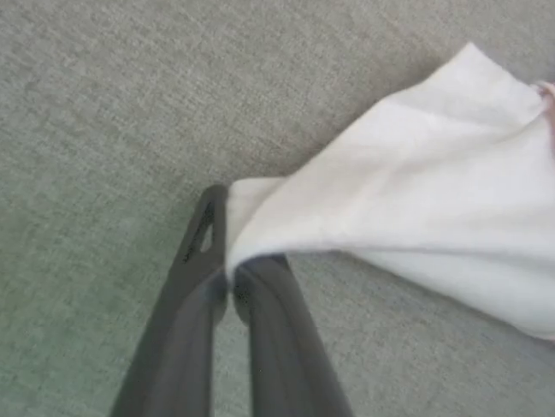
- real distance the spot at pixel [212, 62] to the sleeve at [437, 218]: 3 inches
- farther from lens, the spot at pixel [346, 259] or the spot at pixel [525, 369]: The spot at pixel [525, 369]
- Distance (the spot at pixel [277, 26], the spot at pixel [346, 259]): 3 inches
- estimated depth of the spot at pixel [212, 62]: 4 inches
- depth to the sleeve at [437, 218]: 5 inches
- depth to the spot at pixel [315, 87]: 5 inches
- depth reading for the spot at pixel [277, 26]: 5 inches
